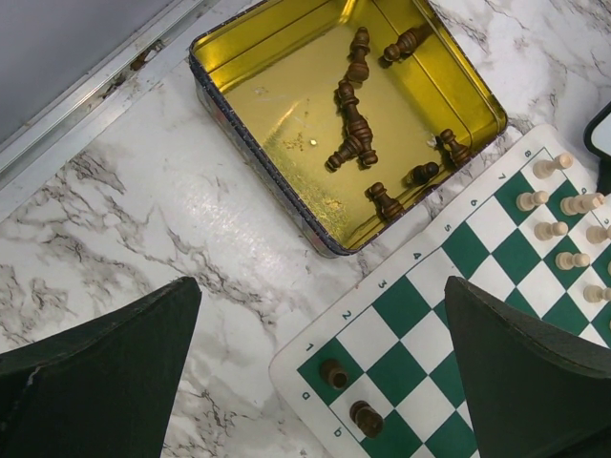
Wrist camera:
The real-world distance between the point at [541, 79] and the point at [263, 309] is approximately 330 mm.
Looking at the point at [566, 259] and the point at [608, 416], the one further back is the point at [566, 259].
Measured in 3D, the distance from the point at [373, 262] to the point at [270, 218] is 88 mm.
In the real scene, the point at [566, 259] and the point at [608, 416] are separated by 339 mm, point to point.
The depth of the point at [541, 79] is 372 mm.
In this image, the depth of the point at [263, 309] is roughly 307 mm.
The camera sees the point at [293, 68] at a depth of 328 mm.
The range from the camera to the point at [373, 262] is 325 mm.
